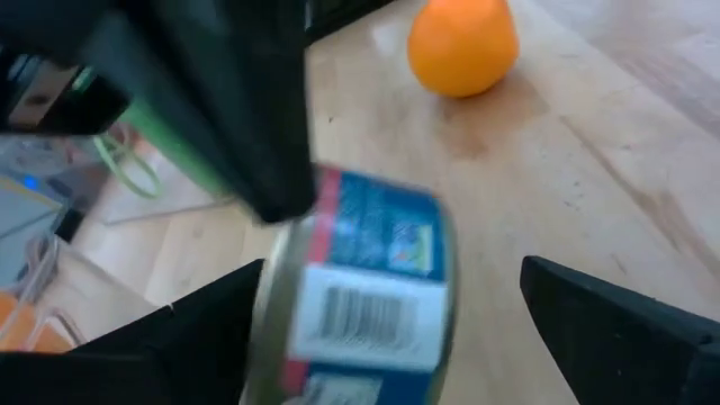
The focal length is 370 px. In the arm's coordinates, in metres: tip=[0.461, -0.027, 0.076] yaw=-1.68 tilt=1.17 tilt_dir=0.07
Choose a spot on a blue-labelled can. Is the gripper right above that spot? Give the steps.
Blue-labelled can: at (371, 286)
Going straight down, the gripper lands at: (396, 270)
Gap right in the picture ~ 0.002 m
Gap up in the picture ~ -0.020 m
Picture right, in the arm's axes = (cos(yaw), sin(yaw)) = (cos(-1.68), sin(-1.68)) = (-0.109, -0.994)
Picture up, in the arm's axes = (-sin(yaw), cos(yaw)) = (0.994, -0.109)
Move = gap right * picture right + gap up * picture up = 0.002 * (-0.109, -0.994) + (-0.020) * (0.994, -0.109) = (-0.020, 0.000) m
New position = tip + move = (0.461, -0.027) + (-0.020, 0.000) = (0.441, -0.027) m
Distance to move = sqrt((-0.020)**2 + 0.000**2) = 0.02000 m
Lined up (within 0.02 m)? 0.02000 >= 0.02, so no
